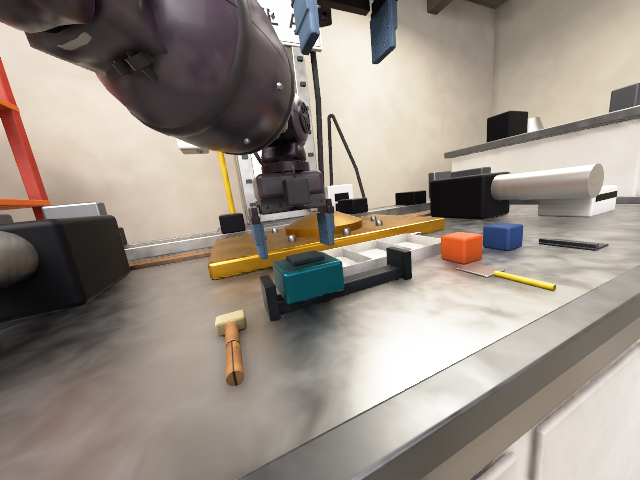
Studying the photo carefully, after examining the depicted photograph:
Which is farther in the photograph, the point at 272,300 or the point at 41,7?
the point at 272,300

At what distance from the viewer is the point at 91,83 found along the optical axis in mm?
1616

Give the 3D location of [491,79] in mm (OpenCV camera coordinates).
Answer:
(2403, -2249, 3166)

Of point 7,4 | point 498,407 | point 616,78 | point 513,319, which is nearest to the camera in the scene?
point 7,4

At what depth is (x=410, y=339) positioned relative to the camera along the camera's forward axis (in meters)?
0.250

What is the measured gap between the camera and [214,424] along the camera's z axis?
177mm

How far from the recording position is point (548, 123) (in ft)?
8.975

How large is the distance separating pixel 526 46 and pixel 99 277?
14.930 ft

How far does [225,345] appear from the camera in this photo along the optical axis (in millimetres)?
261

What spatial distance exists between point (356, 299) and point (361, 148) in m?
2.468

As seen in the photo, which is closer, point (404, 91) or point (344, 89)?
point (344, 89)

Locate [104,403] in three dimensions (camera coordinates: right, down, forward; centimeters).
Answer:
(-20.0, 15.2, 21.0)

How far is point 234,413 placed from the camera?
0.606 feet

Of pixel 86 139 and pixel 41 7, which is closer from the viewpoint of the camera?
pixel 41 7

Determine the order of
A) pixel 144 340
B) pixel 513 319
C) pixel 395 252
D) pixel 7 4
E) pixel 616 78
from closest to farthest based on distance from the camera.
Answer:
pixel 7 4 < pixel 513 319 < pixel 144 340 < pixel 395 252 < pixel 616 78

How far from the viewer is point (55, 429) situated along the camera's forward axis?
189 millimetres

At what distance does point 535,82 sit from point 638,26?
0.756 m

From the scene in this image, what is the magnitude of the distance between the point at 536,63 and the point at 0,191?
17.217ft

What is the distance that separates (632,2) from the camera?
2.081 meters

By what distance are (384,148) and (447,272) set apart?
2.539 metres

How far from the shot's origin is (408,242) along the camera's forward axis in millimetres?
668

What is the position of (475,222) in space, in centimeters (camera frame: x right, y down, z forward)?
(60.1, -6.8, 87.3)

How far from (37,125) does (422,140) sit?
11.476 feet
